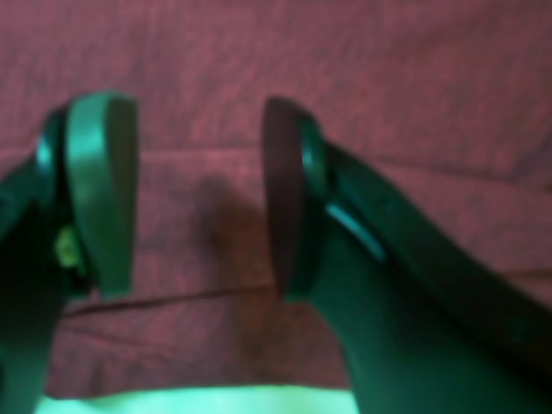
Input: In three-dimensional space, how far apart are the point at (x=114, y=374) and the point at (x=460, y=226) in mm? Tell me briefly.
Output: The distance is about 129 mm.
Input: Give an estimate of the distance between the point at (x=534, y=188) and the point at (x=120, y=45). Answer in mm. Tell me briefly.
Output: 142 mm or so.
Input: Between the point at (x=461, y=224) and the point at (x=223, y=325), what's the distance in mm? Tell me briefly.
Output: Best guess: 84 mm.
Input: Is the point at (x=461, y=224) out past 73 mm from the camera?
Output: yes
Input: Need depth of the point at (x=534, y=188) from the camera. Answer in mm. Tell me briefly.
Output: Somewhere near 161 mm.
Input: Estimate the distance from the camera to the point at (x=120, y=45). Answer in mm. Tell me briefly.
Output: I'd say 162 mm.
